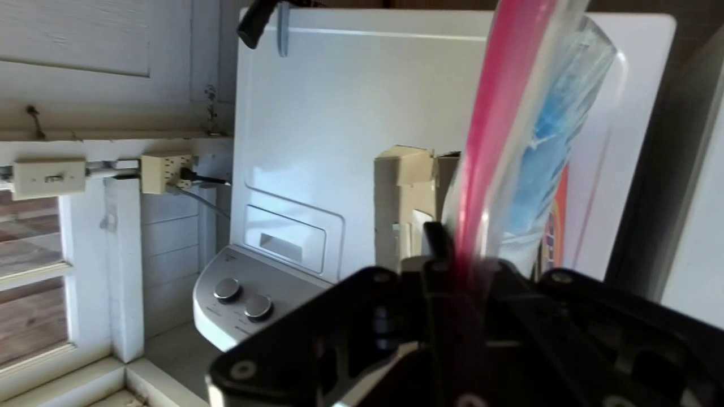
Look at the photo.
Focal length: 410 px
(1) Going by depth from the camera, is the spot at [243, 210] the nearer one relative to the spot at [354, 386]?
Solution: no
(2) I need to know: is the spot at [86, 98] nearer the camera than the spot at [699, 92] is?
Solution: no
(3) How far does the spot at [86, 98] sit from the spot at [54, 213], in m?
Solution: 0.246 m
